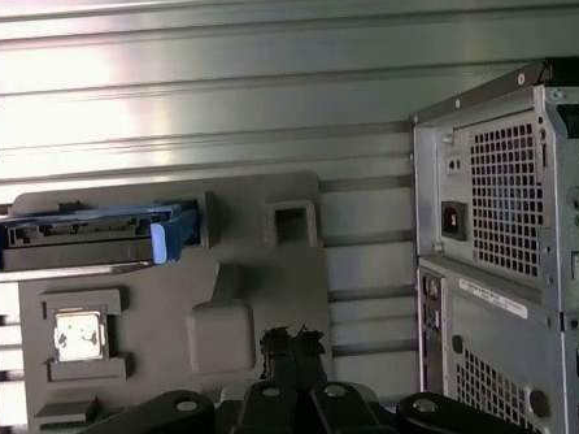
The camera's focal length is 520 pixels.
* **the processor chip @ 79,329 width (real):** 3.4 centimeters
